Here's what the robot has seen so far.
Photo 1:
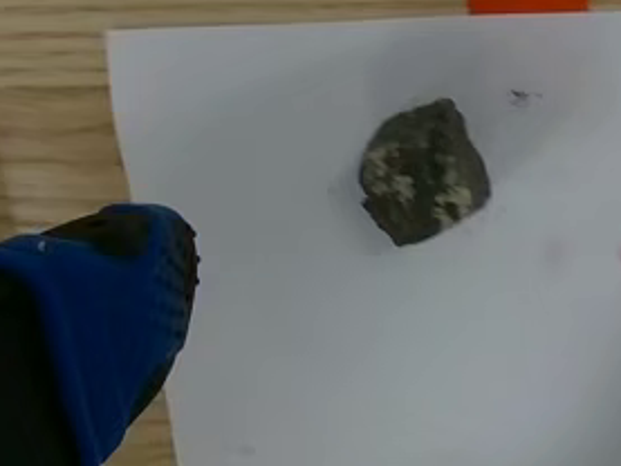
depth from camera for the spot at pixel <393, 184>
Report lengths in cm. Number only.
13.9
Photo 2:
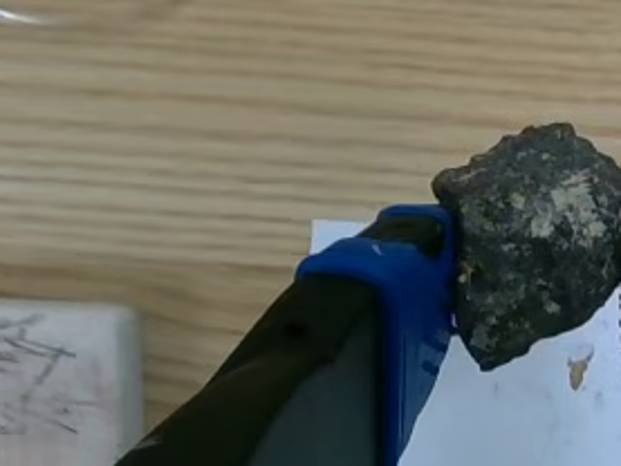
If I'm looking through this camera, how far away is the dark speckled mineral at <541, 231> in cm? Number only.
12.2
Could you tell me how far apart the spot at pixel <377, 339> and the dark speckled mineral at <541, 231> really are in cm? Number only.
2.8
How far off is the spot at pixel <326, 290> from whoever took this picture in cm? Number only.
11.3
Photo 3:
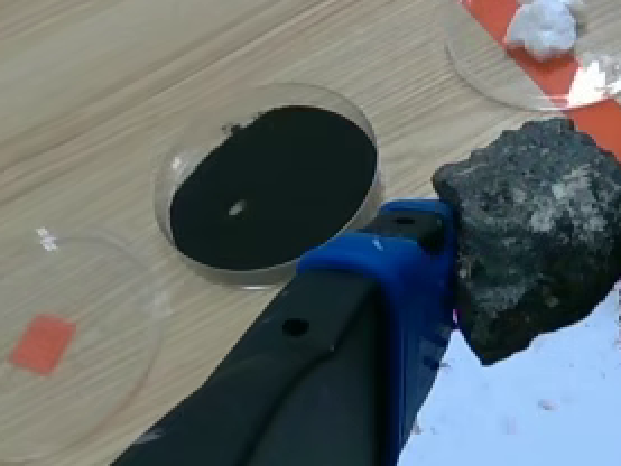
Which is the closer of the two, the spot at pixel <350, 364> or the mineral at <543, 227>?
spot at pixel <350, 364>
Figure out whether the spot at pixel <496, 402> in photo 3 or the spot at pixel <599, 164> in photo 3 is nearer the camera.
spot at pixel <599, 164> in photo 3
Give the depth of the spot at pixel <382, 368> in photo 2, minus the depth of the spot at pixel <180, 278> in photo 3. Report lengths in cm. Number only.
-21.8
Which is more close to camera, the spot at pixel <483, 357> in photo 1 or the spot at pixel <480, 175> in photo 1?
spot at pixel <480, 175> in photo 1
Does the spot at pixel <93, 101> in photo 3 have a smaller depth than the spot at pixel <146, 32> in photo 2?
nope
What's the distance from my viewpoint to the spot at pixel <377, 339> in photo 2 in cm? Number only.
11.5
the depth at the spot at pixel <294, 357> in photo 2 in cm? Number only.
10.1
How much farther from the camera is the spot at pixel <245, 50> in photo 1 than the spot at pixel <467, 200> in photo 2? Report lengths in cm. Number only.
2.4
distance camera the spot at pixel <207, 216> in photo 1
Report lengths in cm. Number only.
16.5
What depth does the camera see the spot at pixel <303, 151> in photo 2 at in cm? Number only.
16.5
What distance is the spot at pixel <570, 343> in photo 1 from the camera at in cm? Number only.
16.4
